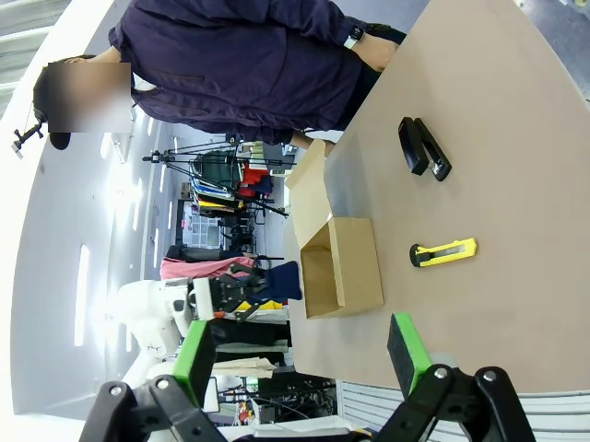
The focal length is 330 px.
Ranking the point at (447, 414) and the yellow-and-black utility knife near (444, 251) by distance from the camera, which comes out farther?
The yellow-and-black utility knife near (444, 251) is more distant.
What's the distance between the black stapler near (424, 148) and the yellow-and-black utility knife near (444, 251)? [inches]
Best guess: 6.0 inches.
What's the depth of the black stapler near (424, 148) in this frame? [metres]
0.446 metres or so.
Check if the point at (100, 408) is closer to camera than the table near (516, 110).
Yes
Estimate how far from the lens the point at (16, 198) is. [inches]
73.0 inches.
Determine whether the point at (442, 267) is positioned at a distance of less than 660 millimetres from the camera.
Yes
